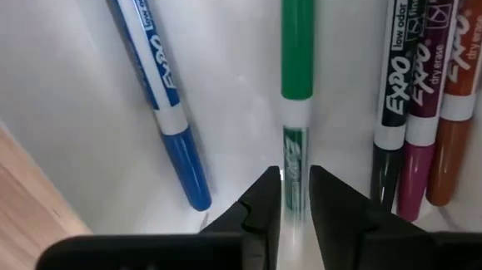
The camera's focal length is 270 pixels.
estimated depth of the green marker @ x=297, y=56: 9 centimetres
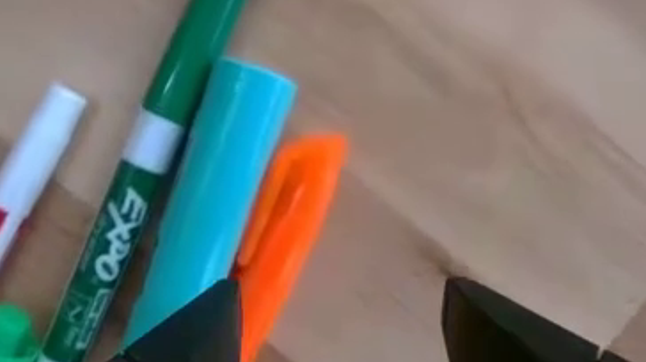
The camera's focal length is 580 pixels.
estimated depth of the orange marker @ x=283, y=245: 13 centimetres
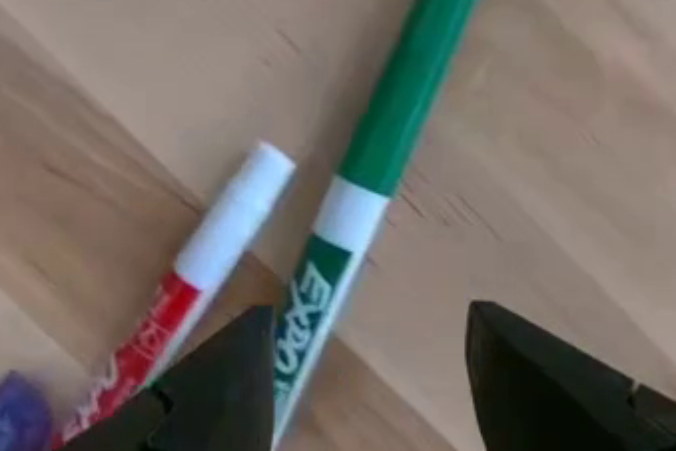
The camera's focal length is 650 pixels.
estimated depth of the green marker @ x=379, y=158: 12 centimetres
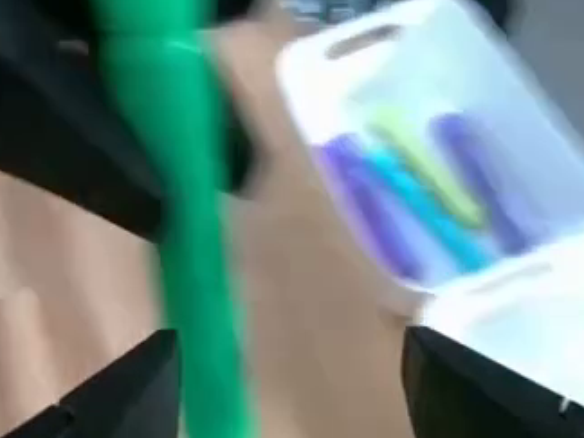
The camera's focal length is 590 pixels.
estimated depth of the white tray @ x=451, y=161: 43 centimetres
